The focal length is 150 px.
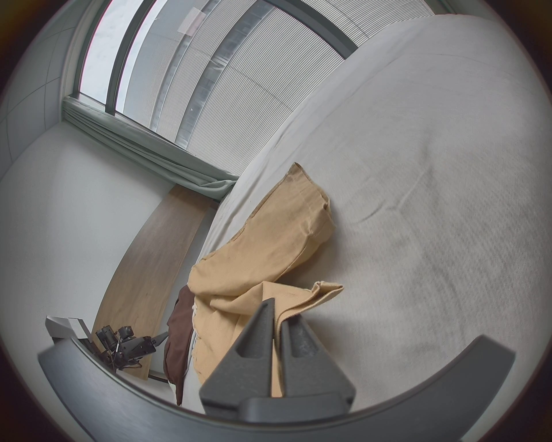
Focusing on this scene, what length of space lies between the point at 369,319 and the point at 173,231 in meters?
1.249

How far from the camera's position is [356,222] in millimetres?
126

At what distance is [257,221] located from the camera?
280 mm

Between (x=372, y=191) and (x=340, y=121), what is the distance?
20.3cm

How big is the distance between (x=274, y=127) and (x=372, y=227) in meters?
1.109

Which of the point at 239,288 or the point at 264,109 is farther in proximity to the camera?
the point at 264,109

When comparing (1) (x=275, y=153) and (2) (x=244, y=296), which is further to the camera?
(1) (x=275, y=153)

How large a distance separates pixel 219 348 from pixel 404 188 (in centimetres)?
27.0

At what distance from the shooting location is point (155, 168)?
1021 millimetres

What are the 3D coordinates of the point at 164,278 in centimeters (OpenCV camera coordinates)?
(-71.6, 37.0, 79.3)

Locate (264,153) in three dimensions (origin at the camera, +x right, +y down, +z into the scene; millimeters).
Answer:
(-63, -385, 797)

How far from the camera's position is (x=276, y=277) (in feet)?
0.431

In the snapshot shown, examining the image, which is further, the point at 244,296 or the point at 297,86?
the point at 297,86

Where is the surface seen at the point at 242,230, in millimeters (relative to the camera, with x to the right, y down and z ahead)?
(-78, 22, 352)

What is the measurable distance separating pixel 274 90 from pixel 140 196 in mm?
1302

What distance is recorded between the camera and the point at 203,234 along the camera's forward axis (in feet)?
3.781

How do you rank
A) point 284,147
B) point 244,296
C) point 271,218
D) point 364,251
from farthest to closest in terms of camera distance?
1. point 284,147
2. point 271,218
3. point 244,296
4. point 364,251

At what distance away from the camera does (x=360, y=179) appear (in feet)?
0.472

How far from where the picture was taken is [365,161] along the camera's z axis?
14.8 cm

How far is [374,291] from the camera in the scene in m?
0.086

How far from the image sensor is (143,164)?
97.8cm

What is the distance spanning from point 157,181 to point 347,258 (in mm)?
1562

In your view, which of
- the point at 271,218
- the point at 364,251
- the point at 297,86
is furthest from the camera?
the point at 297,86
